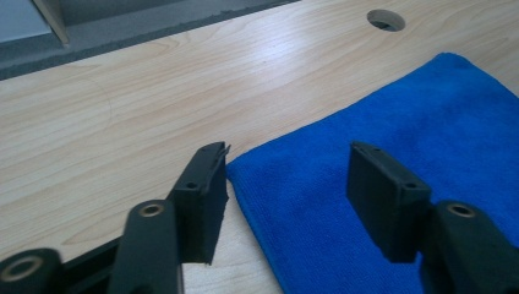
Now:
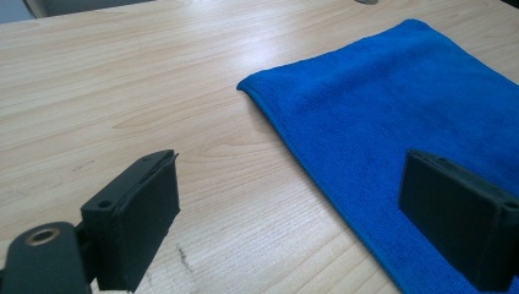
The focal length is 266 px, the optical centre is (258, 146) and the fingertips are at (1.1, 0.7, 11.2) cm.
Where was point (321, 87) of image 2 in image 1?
[325, 176]
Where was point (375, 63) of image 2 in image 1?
[397, 129]
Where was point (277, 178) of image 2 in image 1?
out of view
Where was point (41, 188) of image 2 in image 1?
out of view
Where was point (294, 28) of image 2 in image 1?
[299, 75]
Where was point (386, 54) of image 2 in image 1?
[412, 115]
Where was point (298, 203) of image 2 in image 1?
out of view
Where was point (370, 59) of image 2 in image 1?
[391, 124]
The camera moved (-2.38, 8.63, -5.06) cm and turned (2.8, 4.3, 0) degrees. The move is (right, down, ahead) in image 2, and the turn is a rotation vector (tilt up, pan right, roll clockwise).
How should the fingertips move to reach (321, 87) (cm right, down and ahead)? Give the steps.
Same point in image 1: (325, 176)
Lens distortion: small
Corrected for the turn = (325, 176) rotated by (-2.8, -4.3, 0) degrees = (304, 189)
Disparity in y = 189 - 87 = 102 px
Pixels from centre = 189 - 146 = 43 px
Depth = (focal length * move down - pixels from centre * move ahead) / disparity = (266 * 8.63 - 43 * (-5.06)) / 102 = (2295.58 - (-217.58)) / 102 = 2513.16 / 102 = 24.6 cm
Right of the camera = (x - centre x) * depth / focal length = (321 - 258) * 24.6 / 266 = 5.8 cm
Down from the camera = (y - centre y) * depth / focal length = (87 - 146) * 24.6 / 266 = -5.5 cm
Offset = (right, down, depth) - fingertips = (5.8, -5.5, 24.6) - (1.1, 0.7, 11.2) = (4.7, -6.2, 13.4) cm
If I closed now, would that point be between the fingertips? no
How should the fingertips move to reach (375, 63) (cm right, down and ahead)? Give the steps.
Same point in image 1: (397, 129)
Lens distortion: small
Corrected for the turn = (397, 129) rotated by (-2.8, -4.3, 0) degrees = (372, 142)
Disparity in y = 142 - 63 = 79 px
Pixels from centre = 142 - 146 = -4 px
Depth = (focal length * move down - pixels from centre * move ahead) / disparity = (266 * 8.63 - (-4) * (-5.06)) / 79 = (2295.58 - 20.24) / 79 = 2275.34 / 79 = 28.8 cm
Right of the camera = (x - centre x) * depth / focal length = (375 - 258) * 28.8 / 266 = 12.7 cm
Down from the camera = (y - centre y) * depth / focal length = (63 - 146) * 28.8 / 266 = -9.0 cm
Offset = (right, down, depth) - fingertips = (12.7, -9.0, 28.8) - (1.1, 0.7, 11.2) = (11.6, -9.7, 17.6) cm
If I closed now, would that point be between the fingertips? no
